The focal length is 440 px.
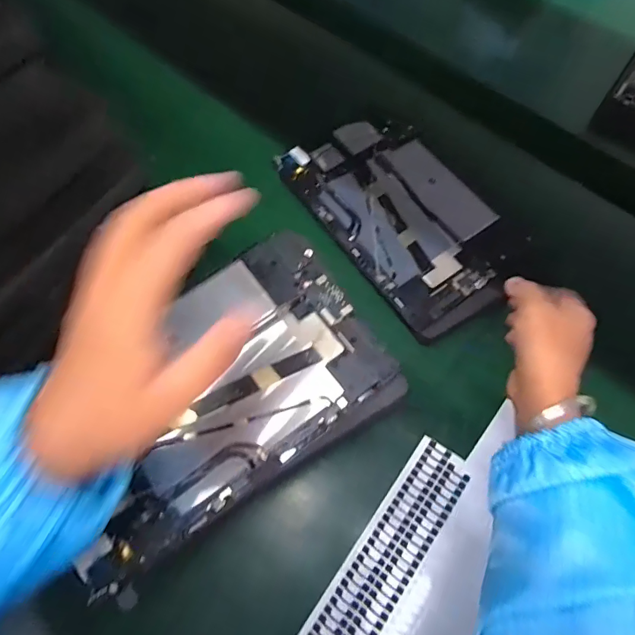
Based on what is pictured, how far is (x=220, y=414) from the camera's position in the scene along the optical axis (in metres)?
0.305

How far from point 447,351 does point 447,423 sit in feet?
0.229

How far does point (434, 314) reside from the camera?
40.1 centimetres

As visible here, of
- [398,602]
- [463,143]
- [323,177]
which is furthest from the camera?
[463,143]

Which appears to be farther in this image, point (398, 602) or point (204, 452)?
point (398, 602)

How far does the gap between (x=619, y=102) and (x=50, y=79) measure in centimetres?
55.9

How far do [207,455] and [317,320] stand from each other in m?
0.120

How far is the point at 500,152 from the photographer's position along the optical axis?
23.46 inches

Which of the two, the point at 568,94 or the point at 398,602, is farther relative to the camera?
the point at 568,94

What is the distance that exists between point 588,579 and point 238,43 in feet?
2.544

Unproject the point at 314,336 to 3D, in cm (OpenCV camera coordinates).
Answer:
(-0.2, 1.4, 32.3)

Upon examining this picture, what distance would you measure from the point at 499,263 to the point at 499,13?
101.8 centimetres

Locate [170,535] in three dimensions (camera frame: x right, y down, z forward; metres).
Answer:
(-0.092, 0.136, 0.276)

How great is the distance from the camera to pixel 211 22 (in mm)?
660

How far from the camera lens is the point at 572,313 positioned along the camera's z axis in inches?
11.75

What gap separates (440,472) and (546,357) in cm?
13.8

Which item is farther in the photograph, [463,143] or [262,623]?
[463,143]

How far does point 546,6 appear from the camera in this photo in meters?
1.047

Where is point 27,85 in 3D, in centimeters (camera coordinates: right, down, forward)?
(-14.2, -11.3, 21.6)

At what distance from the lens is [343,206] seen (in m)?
0.448

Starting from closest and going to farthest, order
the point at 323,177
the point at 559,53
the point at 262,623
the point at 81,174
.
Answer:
the point at 81,174
the point at 262,623
the point at 323,177
the point at 559,53

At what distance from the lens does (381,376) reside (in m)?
0.311

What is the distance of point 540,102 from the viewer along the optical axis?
117.4 cm
